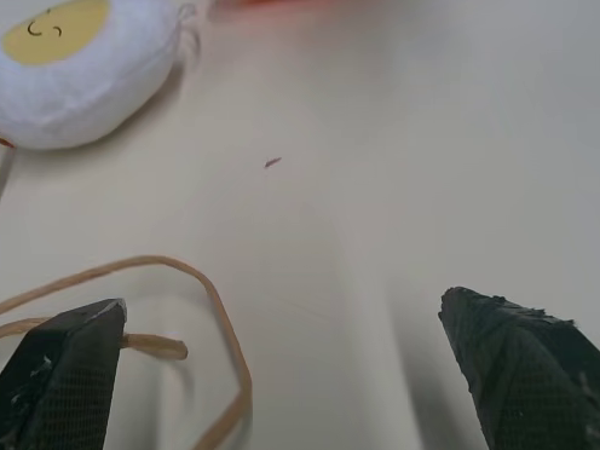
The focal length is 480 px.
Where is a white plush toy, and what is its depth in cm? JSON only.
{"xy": [63, 79], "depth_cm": 19.5}
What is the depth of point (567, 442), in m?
0.065
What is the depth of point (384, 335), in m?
0.143
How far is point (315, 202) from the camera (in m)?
0.179
